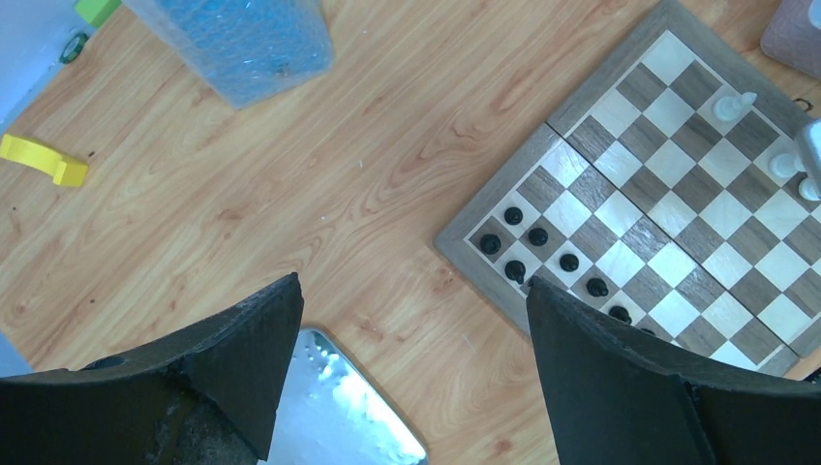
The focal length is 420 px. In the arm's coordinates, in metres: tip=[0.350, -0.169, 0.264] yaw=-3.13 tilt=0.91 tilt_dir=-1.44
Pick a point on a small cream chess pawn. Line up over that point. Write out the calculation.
Small cream chess pawn: at (731, 107)
Going straight down, the gripper lands at: (452, 258)
Offset right in the image ≈ 0.221 m
Offset up in the image ≈ 0.124 m
Image right, in the arm's axes = (cos(yaw), sin(yaw)) = (cos(-3.13), sin(-3.13)) = (-1.000, -0.012)
Image up, in the arm's axes = (-sin(yaw), cos(yaw)) = (0.012, -1.000)
Move = offset right × image right + offset up × image up = 0.221 × (-1.000, -0.012) + 0.124 × (0.012, -1.000) = (-0.220, -0.127) m
New position = tip + move = (0.350, -0.169) + (-0.220, -0.127) = (0.130, -0.296) m
Distance to move = √((-0.220)² + (-0.127)²) = 0.254 m
Already lined up (within 0.02 m)? 0.254 ≥ 0.02, so no
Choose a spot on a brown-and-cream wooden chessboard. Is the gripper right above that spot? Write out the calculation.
Brown-and-cream wooden chessboard: at (637, 181)
Going straight down, the gripper lands at: (452, 258)
Offset right in the image ≈ 0.156 m
Offset up in the image ≈ 0.067 m
Image right, in the arm's axes = (cos(yaw), sin(yaw)) = (cos(-3.13), sin(-3.13)) = (-1.000, -0.012)
Image up, in the arm's axes = (-sin(yaw), cos(yaw)) = (0.012, -1.000)
Move = offset right × image right + offset up × image up = 0.156 × (-1.000, -0.012) + 0.067 × (0.012, -1.000) = (-0.155, -0.069) m
New position = tip + move = (0.350, -0.169) + (-0.155, -0.069) = (0.195, -0.238) m
Distance to move = √((-0.155)² + (-0.069)²) = 0.170 m
Lined up (within 0.02 m)? 0.170 ≥ 0.02, so no
